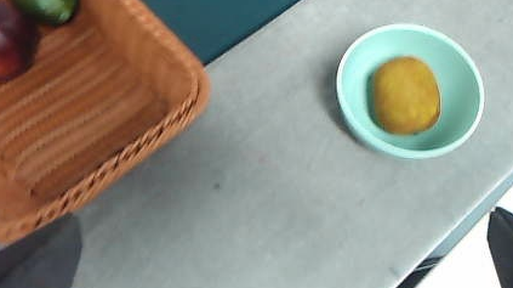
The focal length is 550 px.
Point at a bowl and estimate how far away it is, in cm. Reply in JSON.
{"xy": [347, 86], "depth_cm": 48.7}
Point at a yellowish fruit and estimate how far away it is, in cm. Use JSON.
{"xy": [405, 94], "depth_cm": 46.0}
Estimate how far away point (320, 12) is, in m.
0.548
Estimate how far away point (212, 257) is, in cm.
43.7
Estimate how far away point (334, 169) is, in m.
0.476
